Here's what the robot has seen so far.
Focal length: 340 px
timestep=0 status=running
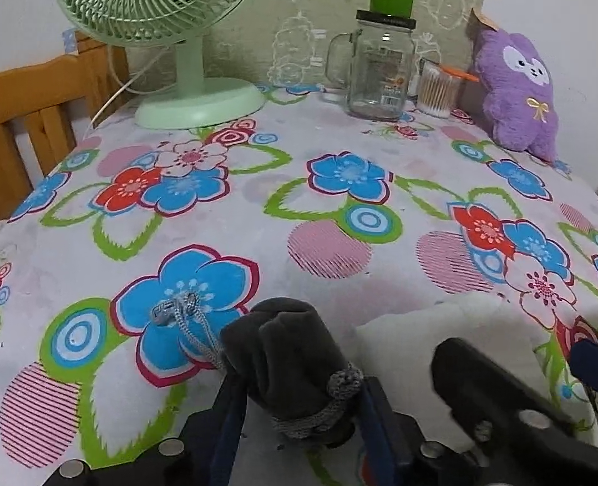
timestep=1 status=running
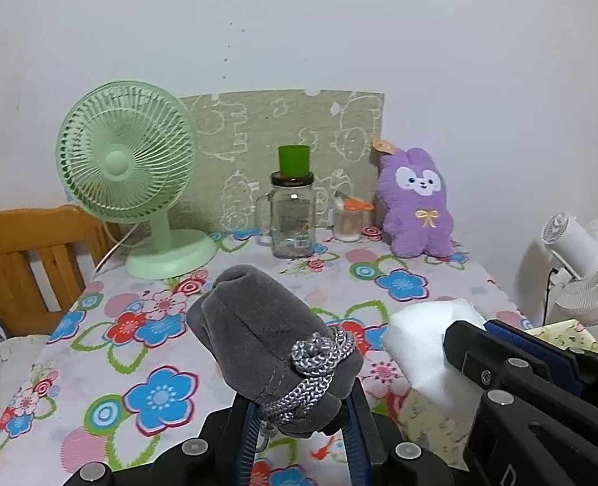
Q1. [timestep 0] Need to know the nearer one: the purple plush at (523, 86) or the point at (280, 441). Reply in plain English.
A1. For the purple plush at (523, 86) versus the point at (280, 441), closer to the camera is the point at (280, 441).

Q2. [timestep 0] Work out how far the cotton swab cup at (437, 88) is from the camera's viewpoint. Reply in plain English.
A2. The depth of the cotton swab cup at (437, 88) is 43.4 centimeters.

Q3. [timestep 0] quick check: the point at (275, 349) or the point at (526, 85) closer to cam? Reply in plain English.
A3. Weighing the point at (275, 349) against the point at (526, 85) for camera distance, the nearer is the point at (275, 349).

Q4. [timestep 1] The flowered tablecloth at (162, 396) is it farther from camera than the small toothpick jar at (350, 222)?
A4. Nope.

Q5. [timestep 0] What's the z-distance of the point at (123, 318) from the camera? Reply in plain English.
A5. Along the camera's viewing axis, the point at (123, 318) is 17.0 centimeters out.

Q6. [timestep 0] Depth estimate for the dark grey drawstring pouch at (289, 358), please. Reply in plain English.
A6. The range from the camera to the dark grey drawstring pouch at (289, 358) is 10.3 centimeters.

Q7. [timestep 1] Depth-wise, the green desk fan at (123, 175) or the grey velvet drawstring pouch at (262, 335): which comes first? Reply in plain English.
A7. For the green desk fan at (123, 175) versus the grey velvet drawstring pouch at (262, 335), closer to the camera is the grey velvet drawstring pouch.

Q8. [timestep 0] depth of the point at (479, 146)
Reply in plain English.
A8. The point at (479, 146) appears at a camera distance of 39.3 centimeters.

